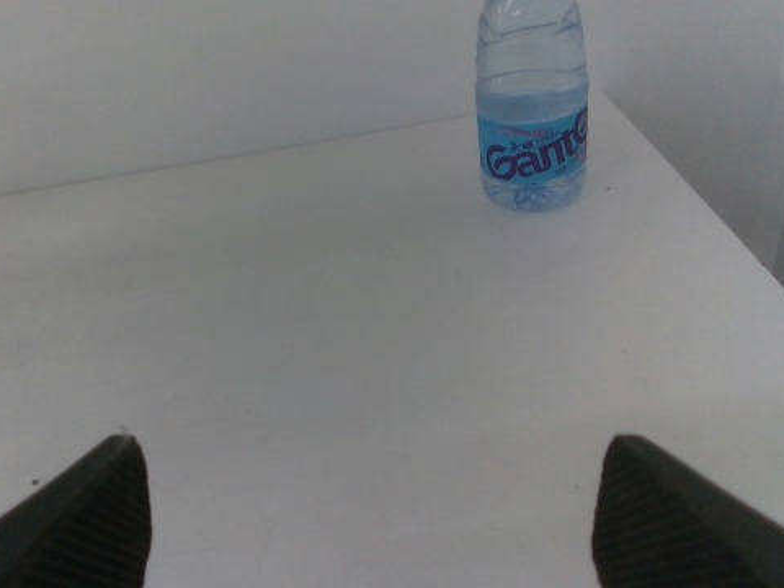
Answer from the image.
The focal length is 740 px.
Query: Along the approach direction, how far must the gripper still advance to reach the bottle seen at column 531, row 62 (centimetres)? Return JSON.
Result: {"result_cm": 33.5}
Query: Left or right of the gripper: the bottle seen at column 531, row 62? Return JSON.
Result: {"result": "right"}
